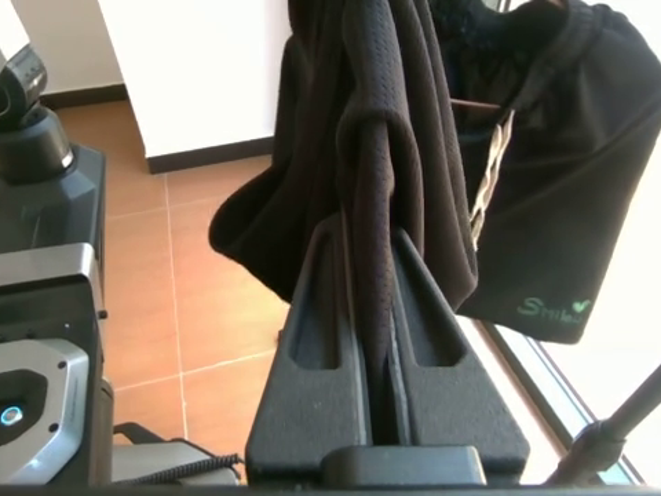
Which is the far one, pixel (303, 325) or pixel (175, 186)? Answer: pixel (175, 186)
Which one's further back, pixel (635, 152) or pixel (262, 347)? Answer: pixel (262, 347)
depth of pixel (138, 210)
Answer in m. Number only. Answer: 1.95
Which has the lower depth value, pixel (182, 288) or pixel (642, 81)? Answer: pixel (642, 81)
